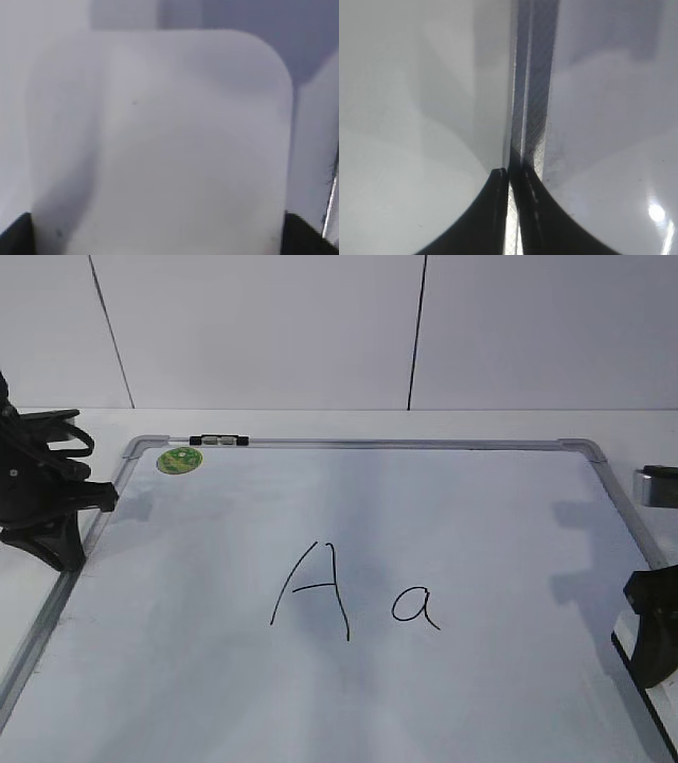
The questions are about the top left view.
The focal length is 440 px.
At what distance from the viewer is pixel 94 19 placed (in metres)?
0.16

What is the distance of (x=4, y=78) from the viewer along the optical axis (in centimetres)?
16.9

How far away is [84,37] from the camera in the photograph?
0.10 m

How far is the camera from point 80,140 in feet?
0.33

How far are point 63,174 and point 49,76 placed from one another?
0.88 inches

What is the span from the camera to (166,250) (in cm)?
10.6

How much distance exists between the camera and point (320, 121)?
6.66 inches

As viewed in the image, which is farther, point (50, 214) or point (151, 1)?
point (151, 1)

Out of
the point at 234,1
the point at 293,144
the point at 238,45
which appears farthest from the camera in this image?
the point at 293,144

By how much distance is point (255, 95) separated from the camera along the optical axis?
0.323 ft

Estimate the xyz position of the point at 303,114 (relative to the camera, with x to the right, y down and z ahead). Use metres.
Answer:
(0.050, -0.005, 0.168)

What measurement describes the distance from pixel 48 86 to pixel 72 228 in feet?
0.11

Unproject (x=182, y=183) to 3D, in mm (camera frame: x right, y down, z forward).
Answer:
(3, 13, 102)

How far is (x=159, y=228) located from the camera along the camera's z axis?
105 millimetres

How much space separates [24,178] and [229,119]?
0.390 ft

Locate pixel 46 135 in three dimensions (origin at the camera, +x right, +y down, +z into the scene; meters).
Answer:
(-0.028, 0.002, 0.100)

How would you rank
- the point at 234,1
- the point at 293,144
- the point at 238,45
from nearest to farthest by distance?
the point at 238,45, the point at 234,1, the point at 293,144

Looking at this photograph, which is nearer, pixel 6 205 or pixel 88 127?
pixel 88 127

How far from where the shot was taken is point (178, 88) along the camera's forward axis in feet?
0.32

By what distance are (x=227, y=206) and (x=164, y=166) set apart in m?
0.02

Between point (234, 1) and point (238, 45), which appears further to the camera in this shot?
point (234, 1)

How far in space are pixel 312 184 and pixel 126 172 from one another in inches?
4.13

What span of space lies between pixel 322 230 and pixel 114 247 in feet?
0.38
